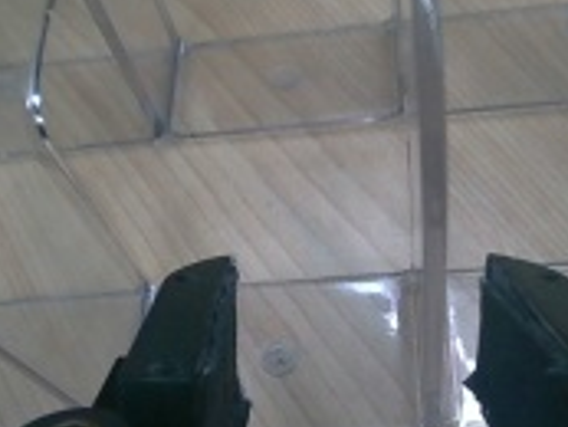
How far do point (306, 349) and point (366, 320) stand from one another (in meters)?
0.018

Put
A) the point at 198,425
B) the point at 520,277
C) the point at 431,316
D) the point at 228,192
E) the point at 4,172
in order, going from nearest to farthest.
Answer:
the point at 198,425 < the point at 520,277 < the point at 431,316 < the point at 228,192 < the point at 4,172

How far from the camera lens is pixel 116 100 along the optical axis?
0.255 m

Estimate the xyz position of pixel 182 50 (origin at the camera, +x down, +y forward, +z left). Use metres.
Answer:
(-0.058, 0.263, 0.036)

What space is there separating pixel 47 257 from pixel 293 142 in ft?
0.281

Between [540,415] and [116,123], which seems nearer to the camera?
[540,415]

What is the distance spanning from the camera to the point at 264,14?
265 millimetres

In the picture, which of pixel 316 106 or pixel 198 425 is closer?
pixel 198 425

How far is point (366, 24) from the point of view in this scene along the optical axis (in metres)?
0.254

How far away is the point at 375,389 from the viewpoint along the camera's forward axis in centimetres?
18.3

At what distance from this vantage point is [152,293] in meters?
0.208

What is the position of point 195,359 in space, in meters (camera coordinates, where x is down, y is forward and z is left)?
(0.016, 0.076, 0.010)

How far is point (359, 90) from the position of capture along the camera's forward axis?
23.8cm

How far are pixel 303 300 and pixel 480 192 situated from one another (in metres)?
0.061

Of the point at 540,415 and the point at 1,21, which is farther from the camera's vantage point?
the point at 1,21

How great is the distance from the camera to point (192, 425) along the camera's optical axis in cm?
7.2

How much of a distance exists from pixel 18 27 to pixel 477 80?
17.7 cm

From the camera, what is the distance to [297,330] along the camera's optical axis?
0.196 metres

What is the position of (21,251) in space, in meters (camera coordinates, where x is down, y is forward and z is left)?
(0.012, 0.227, 0.083)

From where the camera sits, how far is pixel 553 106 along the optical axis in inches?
8.71

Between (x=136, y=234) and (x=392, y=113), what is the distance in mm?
90

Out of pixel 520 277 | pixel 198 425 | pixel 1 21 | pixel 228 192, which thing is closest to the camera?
pixel 198 425

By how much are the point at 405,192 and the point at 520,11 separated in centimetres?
8.1
